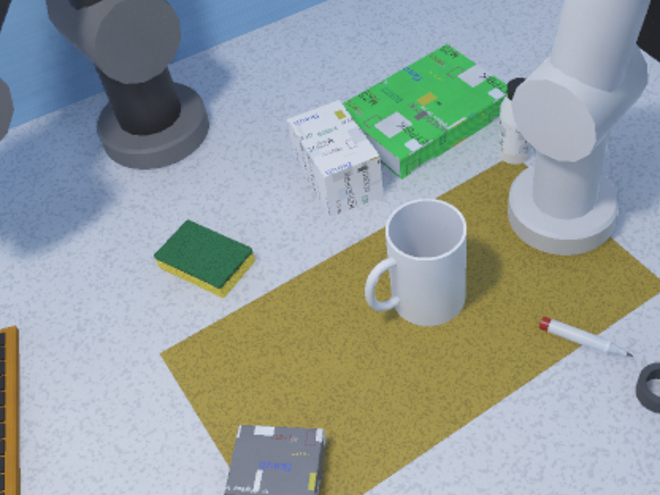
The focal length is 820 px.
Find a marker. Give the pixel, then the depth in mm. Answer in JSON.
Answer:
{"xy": [581, 337], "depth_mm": 829}

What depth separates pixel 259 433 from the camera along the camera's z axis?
0.79 metres

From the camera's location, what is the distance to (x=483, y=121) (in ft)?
3.45

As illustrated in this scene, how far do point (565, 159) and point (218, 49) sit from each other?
613 millimetres

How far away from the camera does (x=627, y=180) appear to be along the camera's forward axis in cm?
97.6

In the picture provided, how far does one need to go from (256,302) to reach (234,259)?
55 millimetres

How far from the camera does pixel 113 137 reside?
1.08 metres

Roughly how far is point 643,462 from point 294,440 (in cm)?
33.0

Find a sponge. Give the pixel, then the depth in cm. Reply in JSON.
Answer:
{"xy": [205, 257], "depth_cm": 94.4}

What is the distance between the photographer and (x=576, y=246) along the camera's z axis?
89.9 centimetres

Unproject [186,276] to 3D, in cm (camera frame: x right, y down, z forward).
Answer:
(-16.1, 3.3, 94.5)

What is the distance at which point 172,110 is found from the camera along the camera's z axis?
1070 mm

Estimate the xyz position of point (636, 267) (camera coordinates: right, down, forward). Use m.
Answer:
(0.341, 0.022, 0.892)

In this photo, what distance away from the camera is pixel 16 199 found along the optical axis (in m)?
1.07

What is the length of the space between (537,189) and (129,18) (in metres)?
0.49

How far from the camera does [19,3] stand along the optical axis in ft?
3.48
